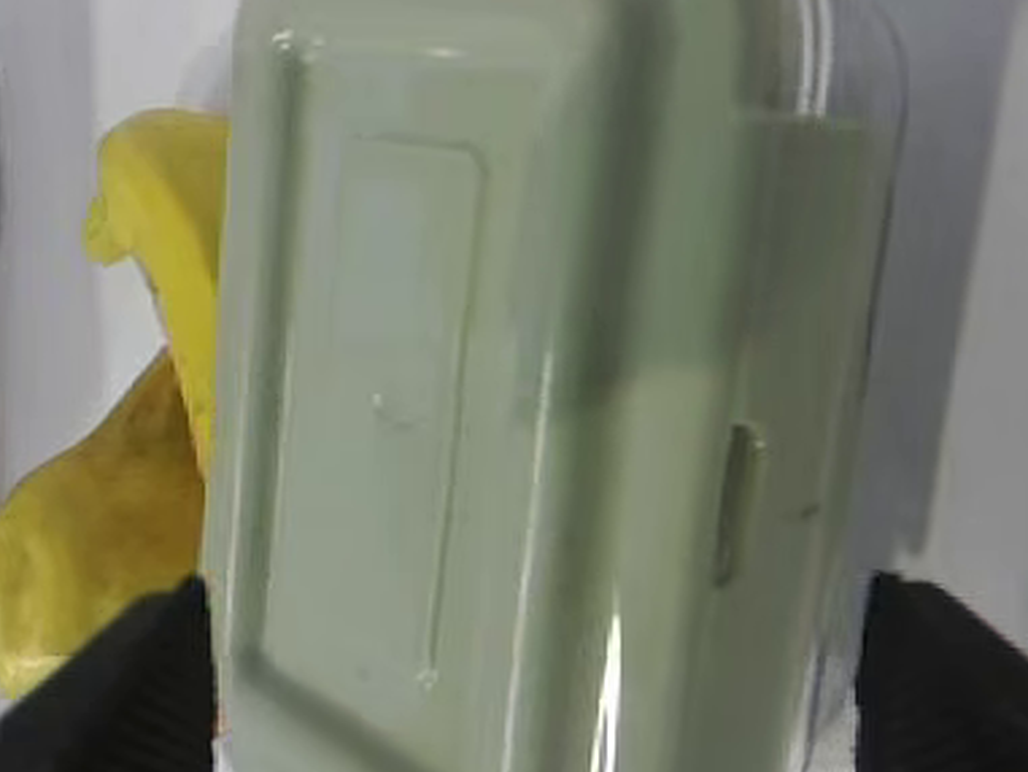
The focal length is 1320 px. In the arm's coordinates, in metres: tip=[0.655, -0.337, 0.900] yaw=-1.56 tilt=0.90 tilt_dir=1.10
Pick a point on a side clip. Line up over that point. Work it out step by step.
Side clip: at (748, 500)
Going straight down, the gripper lands at: (752, 612)
Error right in the picture ≈ 0.000 m
Error up in the picture ≈ 0.012 m
Picture right, in the arm's axes = (cos(yaw), sin(yaw)) = (cos(-1.56), sin(-1.56)) = (0.011, -1.000)
Picture up, in the arm's axes = (-sin(yaw), cos(yaw)) = (1.000, 0.011)
Move = error right * picture right + error up * picture up = 0.000 * (0.011, -1.000) + 0.012 * (1.000, 0.011) = (0.012, 0.000) m
Target = tip + move = (0.655, -0.337) + (0.012, 0.000) = (0.667, -0.337) m
Distance to move = sqrt(0.012^2 + 0.000^2) = 0.012 m
Already lined up (within 0.02 m)? 0.012 < 0.02, so yes
